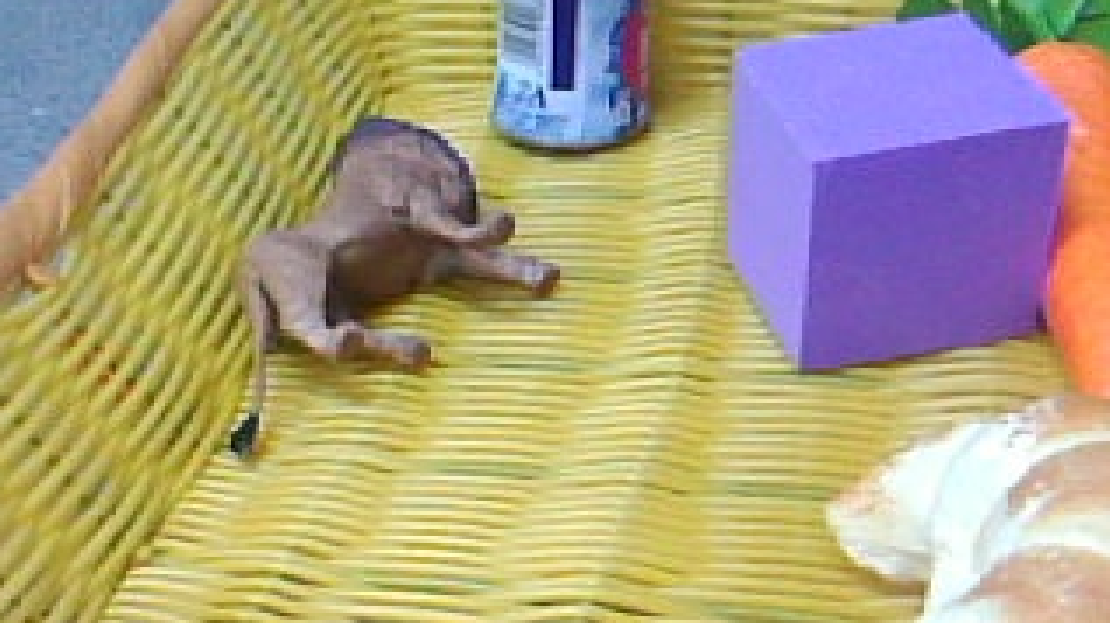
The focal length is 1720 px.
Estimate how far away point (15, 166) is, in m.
0.556
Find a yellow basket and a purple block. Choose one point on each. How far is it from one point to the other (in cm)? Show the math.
Yellow basket: at (540, 558), depth ≈ 36.6 cm
Purple block: at (891, 173), depth ≈ 38.7 cm
Difference across the image ≈ 11.7 cm
Depth difference = 38.7 - 36.6 = 2.1 cm
Distance = √(difference across the image² + depth difference²) = √(11.7² + 2.1²) = 11.9 cm
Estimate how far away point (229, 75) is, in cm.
47.2
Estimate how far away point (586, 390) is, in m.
0.421
